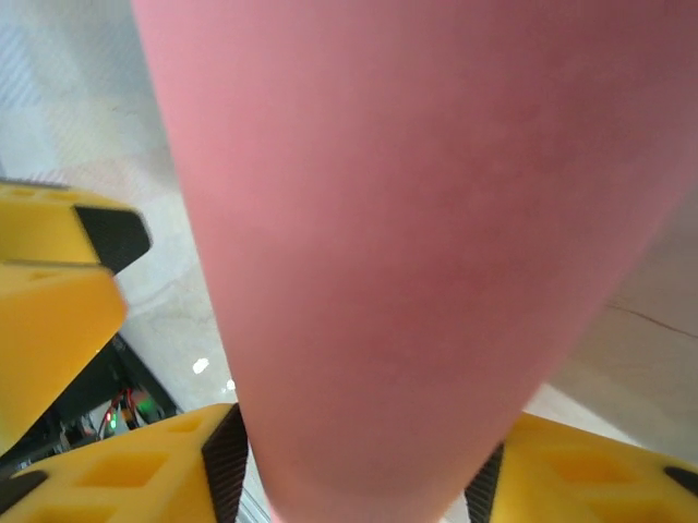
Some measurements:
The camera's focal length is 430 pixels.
Q: At what distance from the camera does the spot at pixel (39, 342) appear? I need it in m.
A: 0.092
Q: For this image, determine the depth of the spot at pixel (310, 198). I need it in m.
A: 0.047
Q: How far off is the spot at pixel (51, 313) from whoever took this picture? I need it in m.
A: 0.094
